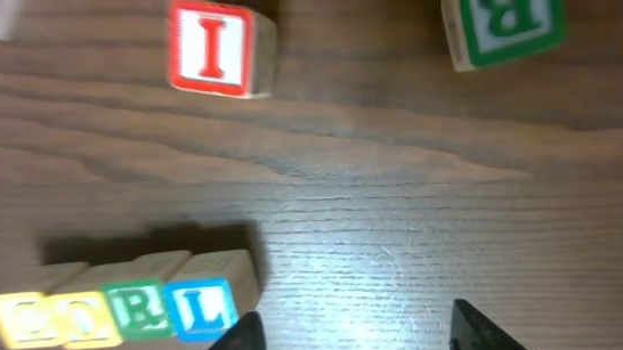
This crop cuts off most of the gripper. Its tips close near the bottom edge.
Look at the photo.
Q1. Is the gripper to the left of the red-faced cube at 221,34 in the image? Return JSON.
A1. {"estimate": false}

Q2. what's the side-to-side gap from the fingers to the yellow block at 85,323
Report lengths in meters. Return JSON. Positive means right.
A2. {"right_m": -0.123}

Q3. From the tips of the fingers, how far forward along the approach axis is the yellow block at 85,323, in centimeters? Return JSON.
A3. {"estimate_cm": 6.0}

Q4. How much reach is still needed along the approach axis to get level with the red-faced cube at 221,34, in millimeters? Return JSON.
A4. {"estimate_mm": 69}

